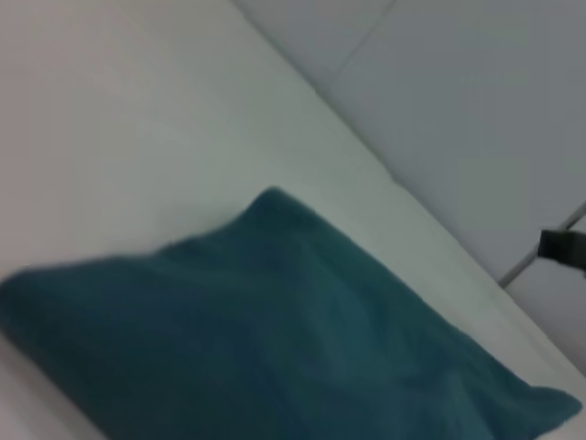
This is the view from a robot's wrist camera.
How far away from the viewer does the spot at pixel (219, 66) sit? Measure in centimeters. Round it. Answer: 74
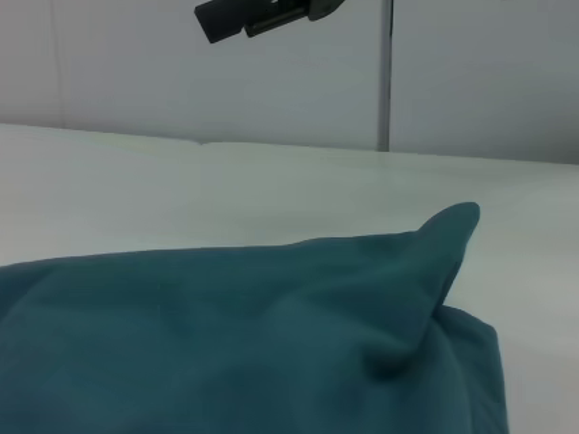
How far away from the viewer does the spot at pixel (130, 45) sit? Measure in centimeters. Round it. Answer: 89
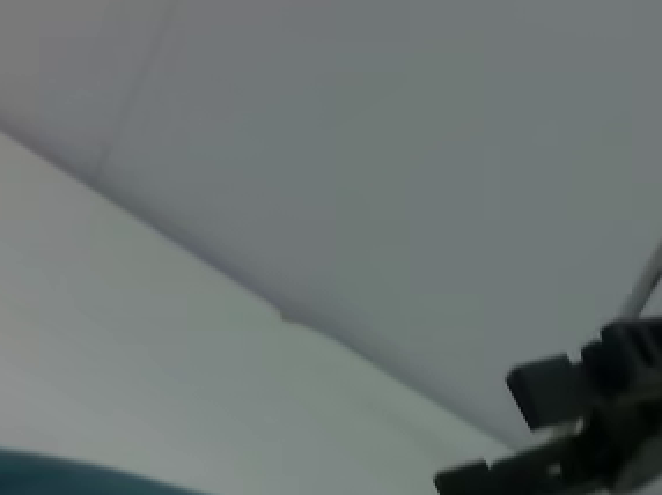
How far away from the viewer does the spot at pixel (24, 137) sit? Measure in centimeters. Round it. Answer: 103
